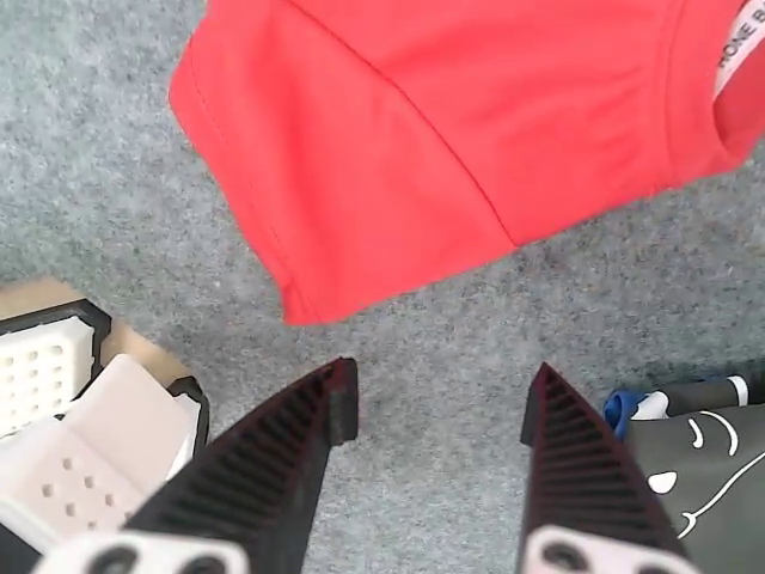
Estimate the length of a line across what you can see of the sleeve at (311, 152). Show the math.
Real size ≈ 7.7 cm
Edge pixels: (227, 198), (408, 100)
Size in the image = √((408 − 227)² + (198 − 100)²) = 206 px
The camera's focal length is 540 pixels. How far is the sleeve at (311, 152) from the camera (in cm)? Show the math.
Distance = focal length × real size / size in the image = 540 × 7.7 / 206 = 20.2 cm
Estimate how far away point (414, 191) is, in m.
0.20
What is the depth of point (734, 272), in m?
0.22
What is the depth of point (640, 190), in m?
0.20
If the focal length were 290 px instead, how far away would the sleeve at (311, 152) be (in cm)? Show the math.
Distance = focal length × real size / size in the image = 290 × 7.7 / 206 = 10.8 cm
